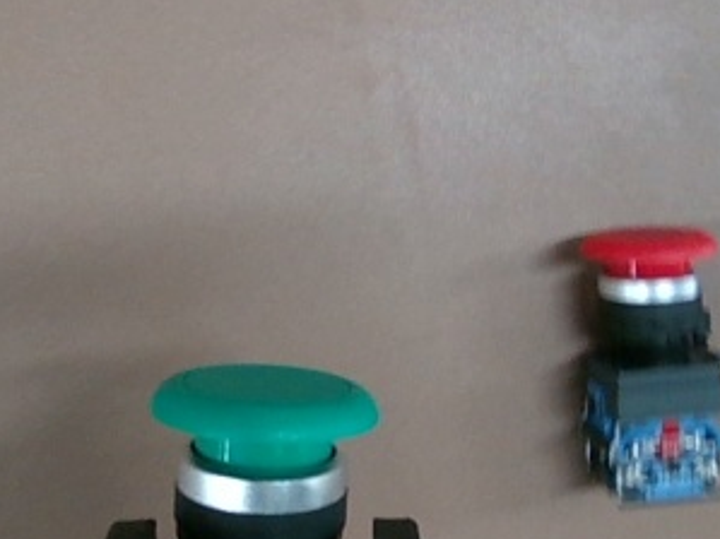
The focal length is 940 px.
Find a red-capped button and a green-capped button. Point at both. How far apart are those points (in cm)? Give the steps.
Red-capped button: at (641, 251), depth ≈ 26.1 cm
Green-capped button: at (261, 419), depth ≈ 14.7 cm
Difference across the image ≈ 10.2 cm
Depth difference = 26.1 − 14.7 = 11.4 cm
Total distance = √(difference across the image² + depth difference²) = √(10.2² + 11.4²) = 15.3 cm
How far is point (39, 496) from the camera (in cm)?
28.2
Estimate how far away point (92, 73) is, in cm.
27.6
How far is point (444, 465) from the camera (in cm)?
28.9
